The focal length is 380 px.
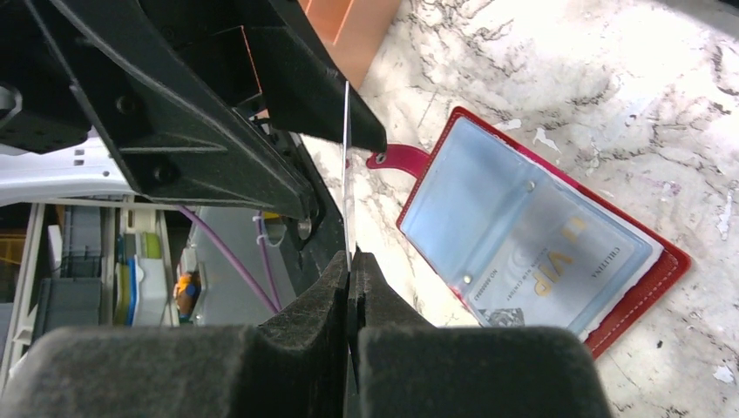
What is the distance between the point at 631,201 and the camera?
176 millimetres

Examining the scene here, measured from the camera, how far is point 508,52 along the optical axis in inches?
9.16

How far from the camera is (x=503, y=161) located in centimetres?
22.3

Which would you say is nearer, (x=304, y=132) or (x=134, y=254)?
(x=304, y=132)

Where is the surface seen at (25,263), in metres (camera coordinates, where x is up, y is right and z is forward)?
(-0.263, -1.756, 1.890)

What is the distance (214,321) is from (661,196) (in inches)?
28.80

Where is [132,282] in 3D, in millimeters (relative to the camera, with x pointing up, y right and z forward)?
(-383, -1296, 2018)

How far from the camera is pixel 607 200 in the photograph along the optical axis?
0.184 metres

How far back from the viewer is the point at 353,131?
0.541 feet

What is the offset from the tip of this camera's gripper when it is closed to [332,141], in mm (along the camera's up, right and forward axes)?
(51, -12, 29)

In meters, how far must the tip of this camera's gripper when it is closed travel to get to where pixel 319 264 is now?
0.261

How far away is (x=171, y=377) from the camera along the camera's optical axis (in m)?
0.031

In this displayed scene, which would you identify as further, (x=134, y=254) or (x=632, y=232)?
(x=134, y=254)

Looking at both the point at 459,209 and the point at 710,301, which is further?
the point at 459,209

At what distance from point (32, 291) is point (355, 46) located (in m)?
2.257

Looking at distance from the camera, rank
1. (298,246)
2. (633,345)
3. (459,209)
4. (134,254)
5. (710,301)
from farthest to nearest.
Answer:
(134,254) → (298,246) → (459,209) → (633,345) → (710,301)

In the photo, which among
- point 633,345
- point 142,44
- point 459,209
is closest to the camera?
point 142,44

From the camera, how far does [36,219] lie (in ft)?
6.862

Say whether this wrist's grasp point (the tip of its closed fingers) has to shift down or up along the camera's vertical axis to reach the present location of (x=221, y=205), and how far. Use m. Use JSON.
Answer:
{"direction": "up", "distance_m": 0.021}

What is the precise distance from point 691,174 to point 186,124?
20.4 cm

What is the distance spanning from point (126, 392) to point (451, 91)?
269 mm

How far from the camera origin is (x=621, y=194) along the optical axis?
0.179m

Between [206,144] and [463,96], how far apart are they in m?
0.182

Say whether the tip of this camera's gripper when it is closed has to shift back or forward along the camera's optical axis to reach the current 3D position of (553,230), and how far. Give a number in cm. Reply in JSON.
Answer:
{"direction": "forward", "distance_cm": 4.6}

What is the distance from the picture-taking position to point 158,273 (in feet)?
6.899

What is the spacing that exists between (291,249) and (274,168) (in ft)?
1.117

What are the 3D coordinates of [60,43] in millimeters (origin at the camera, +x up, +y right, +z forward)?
(53, -97, 117)
